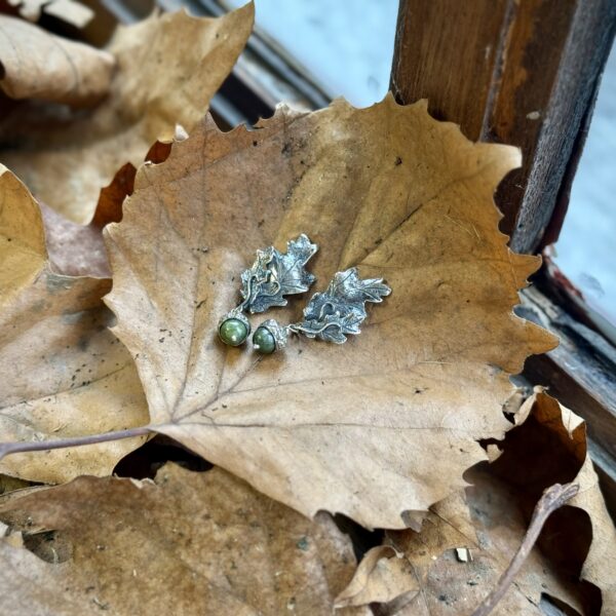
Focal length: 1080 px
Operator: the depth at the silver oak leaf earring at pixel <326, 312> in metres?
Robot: 0.299 m.
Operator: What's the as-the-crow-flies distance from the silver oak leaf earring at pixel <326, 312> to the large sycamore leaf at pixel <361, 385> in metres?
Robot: 0.024 m.
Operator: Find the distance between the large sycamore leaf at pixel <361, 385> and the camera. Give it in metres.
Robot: 0.289 m.
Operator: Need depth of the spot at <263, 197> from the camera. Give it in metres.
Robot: 0.308 m.
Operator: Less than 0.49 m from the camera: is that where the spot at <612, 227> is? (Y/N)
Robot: Y.
